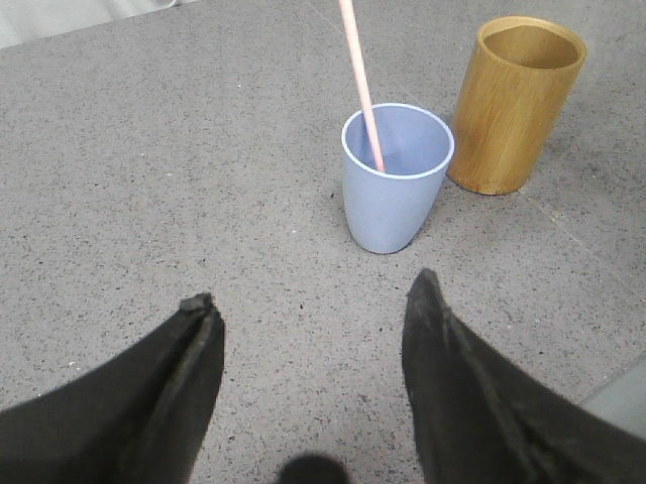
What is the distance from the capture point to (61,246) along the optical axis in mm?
411

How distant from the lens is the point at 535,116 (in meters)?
0.385

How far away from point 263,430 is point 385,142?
0.739 feet

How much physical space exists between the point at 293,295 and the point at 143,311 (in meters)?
0.112

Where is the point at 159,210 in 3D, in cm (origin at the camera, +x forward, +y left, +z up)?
(43.8, 14.5, 0.8)

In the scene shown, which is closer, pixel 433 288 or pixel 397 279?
pixel 433 288

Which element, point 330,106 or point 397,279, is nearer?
point 397,279

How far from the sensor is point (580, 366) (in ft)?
1.143

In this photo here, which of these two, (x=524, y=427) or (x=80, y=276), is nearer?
(x=524, y=427)

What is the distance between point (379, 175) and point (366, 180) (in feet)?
0.043

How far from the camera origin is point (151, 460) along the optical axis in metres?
0.079

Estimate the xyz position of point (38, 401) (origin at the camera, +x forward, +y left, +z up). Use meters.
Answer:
(0.071, 0.040, -0.026)

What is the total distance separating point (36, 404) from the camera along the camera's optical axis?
0.229 ft

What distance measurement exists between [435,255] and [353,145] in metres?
0.118

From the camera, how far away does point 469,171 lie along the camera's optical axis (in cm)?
44.2

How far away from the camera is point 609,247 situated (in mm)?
414

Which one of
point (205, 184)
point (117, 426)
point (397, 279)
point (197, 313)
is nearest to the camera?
point (117, 426)

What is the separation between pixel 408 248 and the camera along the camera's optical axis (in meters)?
0.413

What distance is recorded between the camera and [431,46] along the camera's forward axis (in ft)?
2.010

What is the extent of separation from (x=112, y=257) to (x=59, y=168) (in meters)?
0.128

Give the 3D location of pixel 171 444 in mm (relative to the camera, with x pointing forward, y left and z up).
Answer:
(85, 26, -38)

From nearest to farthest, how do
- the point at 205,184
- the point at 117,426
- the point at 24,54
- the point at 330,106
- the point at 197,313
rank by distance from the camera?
the point at 117,426, the point at 197,313, the point at 205,184, the point at 330,106, the point at 24,54

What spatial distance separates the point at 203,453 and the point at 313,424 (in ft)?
0.231
